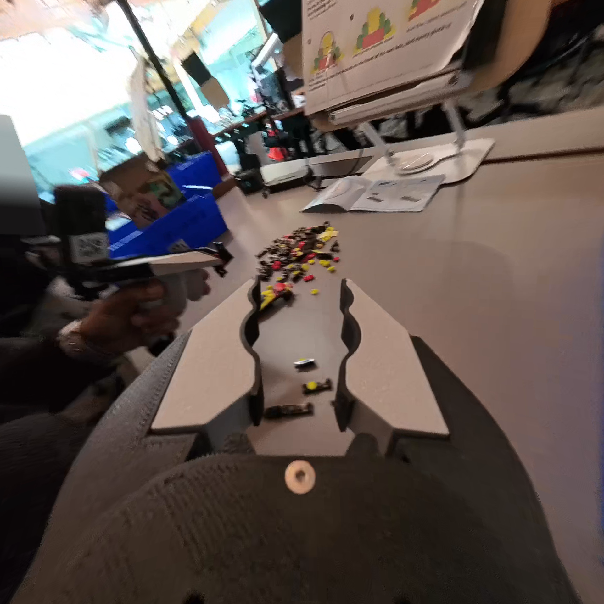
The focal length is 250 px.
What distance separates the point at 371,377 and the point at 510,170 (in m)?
0.48

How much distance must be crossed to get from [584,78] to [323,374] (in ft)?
11.82

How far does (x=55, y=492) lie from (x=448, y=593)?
29.4 centimetres

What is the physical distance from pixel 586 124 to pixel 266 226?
1.856ft

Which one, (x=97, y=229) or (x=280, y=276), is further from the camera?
(x=280, y=276)

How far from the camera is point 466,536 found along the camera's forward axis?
0.140 feet

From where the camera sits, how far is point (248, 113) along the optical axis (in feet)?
7.80

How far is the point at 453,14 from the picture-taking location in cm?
30.6

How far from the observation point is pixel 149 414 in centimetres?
6.5

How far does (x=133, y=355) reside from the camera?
1.322 feet

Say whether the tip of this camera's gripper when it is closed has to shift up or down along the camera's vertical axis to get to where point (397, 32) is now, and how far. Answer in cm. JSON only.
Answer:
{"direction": "up", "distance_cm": 35.6}

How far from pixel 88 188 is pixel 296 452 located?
13.16 inches

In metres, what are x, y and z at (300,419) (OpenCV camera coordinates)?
(-0.001, 0.107, 0.229)

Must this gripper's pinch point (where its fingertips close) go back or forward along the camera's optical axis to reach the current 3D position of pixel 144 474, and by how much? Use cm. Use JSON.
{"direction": "back", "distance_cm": 9.9}

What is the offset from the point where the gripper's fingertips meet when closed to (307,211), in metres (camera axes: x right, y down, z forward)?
(0.013, -0.182, 0.399)

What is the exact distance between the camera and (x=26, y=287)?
89.0 cm

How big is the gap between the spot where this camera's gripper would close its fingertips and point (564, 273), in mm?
261

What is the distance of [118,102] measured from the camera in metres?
4.85

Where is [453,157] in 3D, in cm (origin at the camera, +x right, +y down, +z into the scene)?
(28.3, -27.0, 47.4)

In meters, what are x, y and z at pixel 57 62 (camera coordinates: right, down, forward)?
(-4.146, -4.066, 4.301)

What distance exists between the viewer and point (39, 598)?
39 millimetres

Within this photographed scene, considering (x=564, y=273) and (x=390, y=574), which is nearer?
(x=390, y=574)

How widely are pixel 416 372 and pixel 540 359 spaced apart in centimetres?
19.2

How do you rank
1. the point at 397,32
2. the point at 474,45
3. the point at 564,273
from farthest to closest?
the point at 397,32 > the point at 474,45 > the point at 564,273

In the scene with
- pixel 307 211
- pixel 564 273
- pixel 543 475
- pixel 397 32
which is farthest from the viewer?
pixel 307 211

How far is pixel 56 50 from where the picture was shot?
4.28 metres

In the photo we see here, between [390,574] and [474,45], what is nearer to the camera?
[390,574]
